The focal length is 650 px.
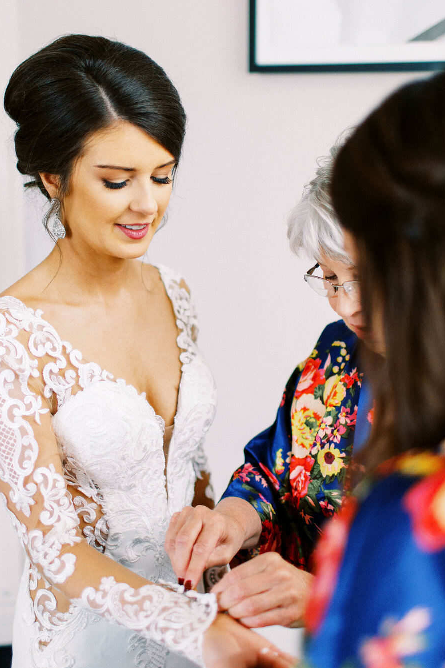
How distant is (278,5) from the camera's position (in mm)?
1759

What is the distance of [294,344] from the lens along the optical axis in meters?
2.03

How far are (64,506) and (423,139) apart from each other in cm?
81

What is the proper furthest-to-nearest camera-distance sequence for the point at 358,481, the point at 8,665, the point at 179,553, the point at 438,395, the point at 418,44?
the point at 8,665
the point at 418,44
the point at 179,553
the point at 358,481
the point at 438,395

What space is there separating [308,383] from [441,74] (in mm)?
812

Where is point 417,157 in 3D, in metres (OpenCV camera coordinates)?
(0.15, -0.13, 0.50)

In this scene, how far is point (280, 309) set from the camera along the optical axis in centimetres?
200

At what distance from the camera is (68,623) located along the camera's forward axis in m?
1.13

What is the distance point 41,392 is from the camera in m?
1.13

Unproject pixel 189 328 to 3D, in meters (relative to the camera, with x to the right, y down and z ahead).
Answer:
(-0.08, -0.01, 1.50)

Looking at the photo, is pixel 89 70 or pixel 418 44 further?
pixel 418 44

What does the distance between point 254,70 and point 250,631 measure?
57.2 inches

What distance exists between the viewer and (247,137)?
1.88 metres

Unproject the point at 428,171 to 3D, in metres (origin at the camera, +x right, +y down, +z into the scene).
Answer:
(0.16, -0.12, 0.49)

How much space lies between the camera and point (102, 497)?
4.03 ft

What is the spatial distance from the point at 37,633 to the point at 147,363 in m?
0.55

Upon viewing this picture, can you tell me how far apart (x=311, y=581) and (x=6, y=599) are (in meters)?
1.49

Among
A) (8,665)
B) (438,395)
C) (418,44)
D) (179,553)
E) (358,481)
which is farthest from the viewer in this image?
(8,665)

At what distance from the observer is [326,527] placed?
1.20 metres

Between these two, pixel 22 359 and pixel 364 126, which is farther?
pixel 22 359

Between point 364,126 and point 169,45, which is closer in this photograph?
point 364,126

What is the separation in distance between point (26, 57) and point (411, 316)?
1.71 meters

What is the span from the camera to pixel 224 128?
1.87 metres
